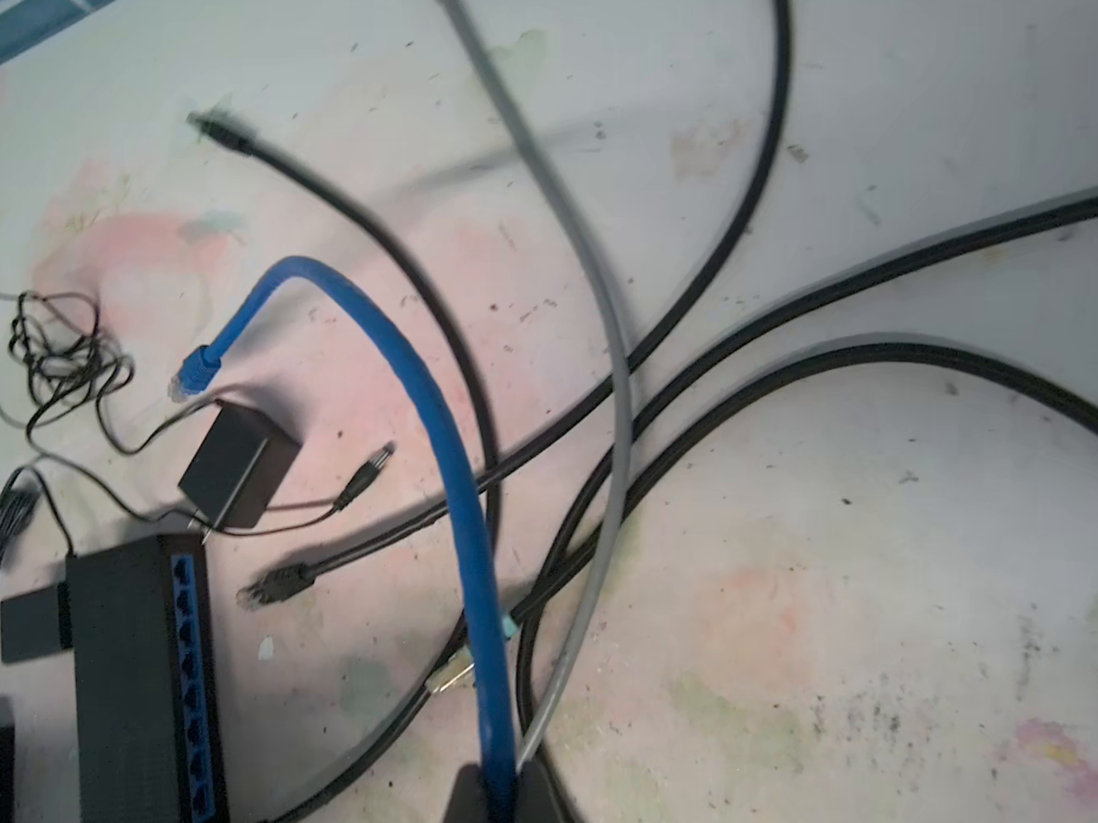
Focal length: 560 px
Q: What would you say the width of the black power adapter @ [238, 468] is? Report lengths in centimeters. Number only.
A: 4.2
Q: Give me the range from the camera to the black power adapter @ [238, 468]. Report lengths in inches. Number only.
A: 10.5
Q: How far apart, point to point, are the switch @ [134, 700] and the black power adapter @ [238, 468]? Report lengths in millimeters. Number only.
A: 118
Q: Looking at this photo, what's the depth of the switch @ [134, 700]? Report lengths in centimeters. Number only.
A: 27.2
